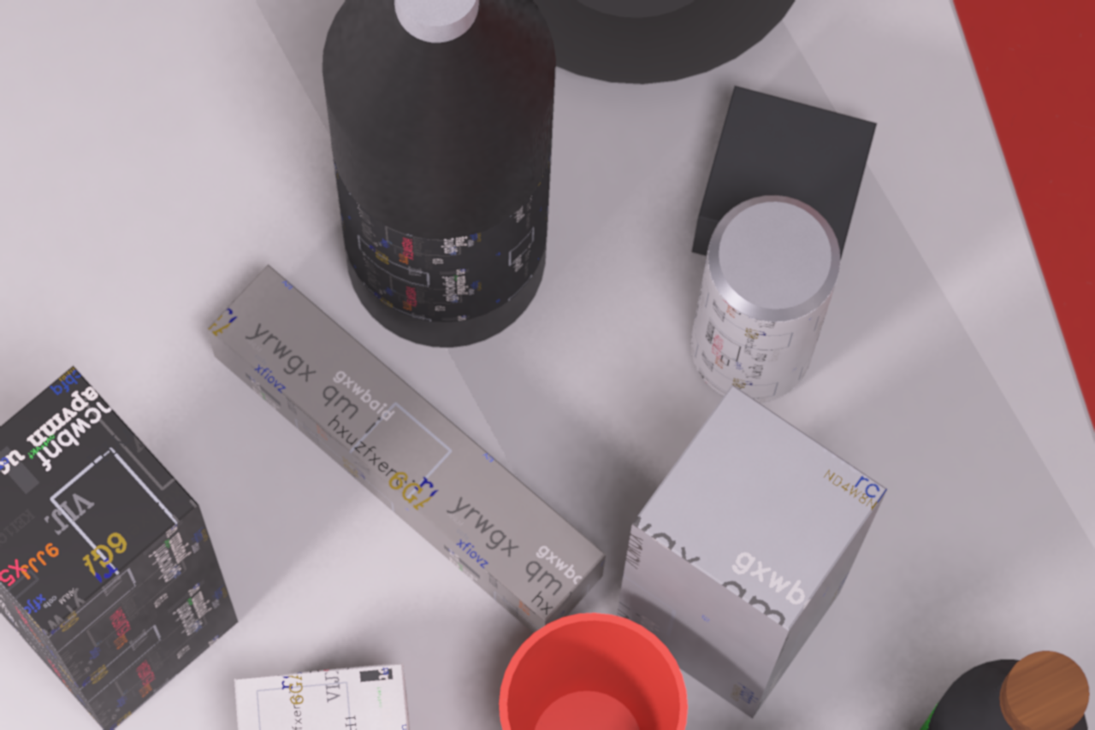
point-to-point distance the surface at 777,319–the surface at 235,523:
0.26 metres
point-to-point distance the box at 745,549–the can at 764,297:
0.13 metres
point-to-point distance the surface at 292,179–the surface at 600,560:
0.23 metres
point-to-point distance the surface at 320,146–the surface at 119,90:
0.09 metres
